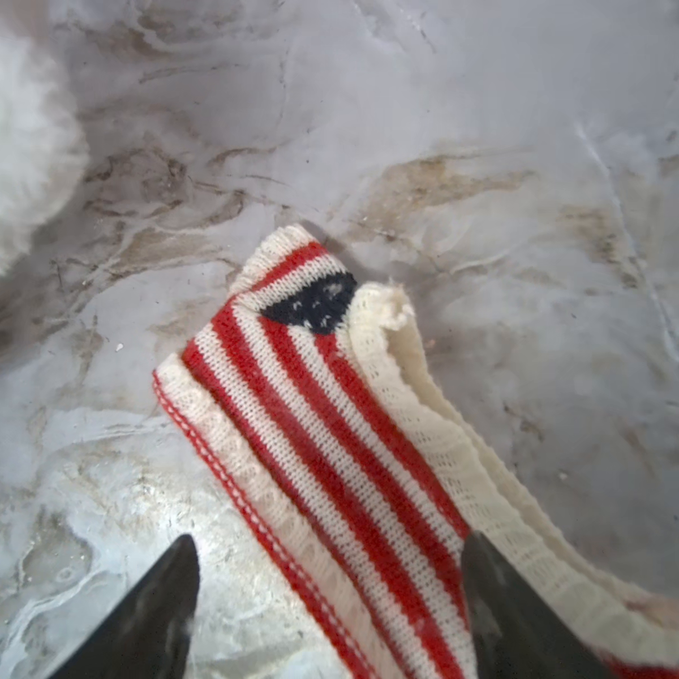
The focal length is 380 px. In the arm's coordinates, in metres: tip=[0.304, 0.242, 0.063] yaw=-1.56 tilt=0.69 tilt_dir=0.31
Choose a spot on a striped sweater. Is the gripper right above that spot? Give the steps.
Striped sweater: at (325, 412)
Going straight down, the gripper lands at: (348, 517)
Offset right in the picture ~ -0.008 m
Offset up in the picture ~ 0.032 m
Picture right, in the arm's axes = (cos(yaw), sin(yaw)) = (cos(-1.56), sin(-1.56)) = (0.011, -1.000)
Picture up, in the arm's axes = (-sin(yaw), cos(yaw)) = (1.000, 0.011)
Move = offset right * picture right + offset up * picture up = -0.008 * (0.011, -1.000) + 0.032 * (1.000, 0.011) = (0.032, 0.008) m
New position = tip + move = (0.304, 0.242) + (0.032, 0.008) = (0.336, 0.250) m
Length of the move = sqrt(0.032**2 + 0.008**2) = 0.033 m
Lined up (within 0.02 m)? 0.033 >= 0.02, so no
